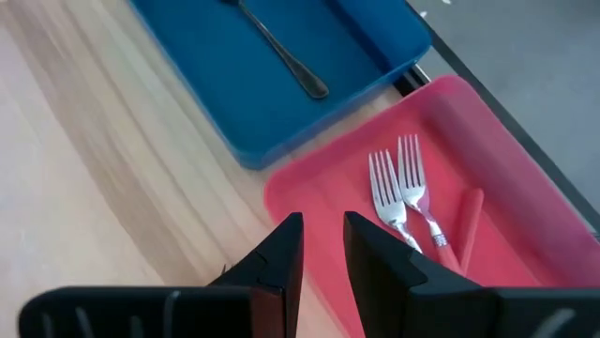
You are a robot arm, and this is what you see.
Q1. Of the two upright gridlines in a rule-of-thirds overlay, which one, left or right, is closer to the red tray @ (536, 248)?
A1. right

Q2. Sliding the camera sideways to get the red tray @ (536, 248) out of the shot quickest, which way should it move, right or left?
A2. left

